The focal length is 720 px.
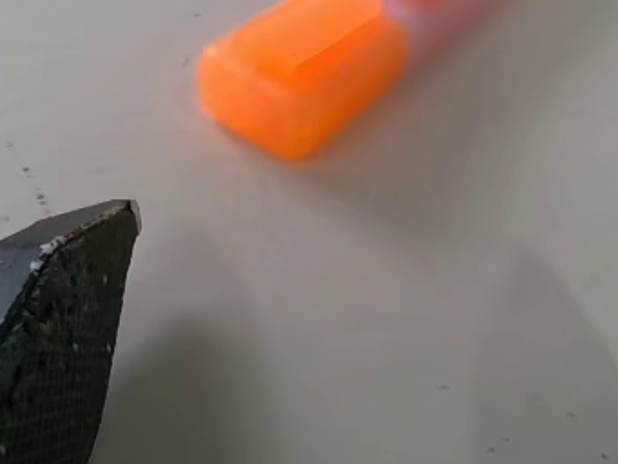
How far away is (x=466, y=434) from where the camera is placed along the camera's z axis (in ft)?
0.338

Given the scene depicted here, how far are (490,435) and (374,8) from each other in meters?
0.083

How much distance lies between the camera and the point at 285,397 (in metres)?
0.104

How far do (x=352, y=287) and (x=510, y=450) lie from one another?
0.034 metres

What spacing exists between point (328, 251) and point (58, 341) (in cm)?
5.5

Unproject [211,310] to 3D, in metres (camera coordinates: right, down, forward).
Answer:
(-0.015, 0.012, 0.111)

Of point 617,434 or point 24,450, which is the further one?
point 617,434

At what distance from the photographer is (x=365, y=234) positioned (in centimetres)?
12.3

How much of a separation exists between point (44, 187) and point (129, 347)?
0.036 metres

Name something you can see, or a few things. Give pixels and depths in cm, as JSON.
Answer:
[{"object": "orange highlighter", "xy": [365, 19], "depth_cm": 13.7}]

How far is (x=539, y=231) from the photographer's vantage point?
12.7 cm

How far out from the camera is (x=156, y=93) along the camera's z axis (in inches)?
5.52

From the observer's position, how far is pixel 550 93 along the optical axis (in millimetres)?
152

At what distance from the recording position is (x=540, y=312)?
0.117 m

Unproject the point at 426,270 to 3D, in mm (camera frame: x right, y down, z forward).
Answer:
(20, 6, 120)

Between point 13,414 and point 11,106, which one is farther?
point 11,106

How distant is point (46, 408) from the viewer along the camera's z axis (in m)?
0.071
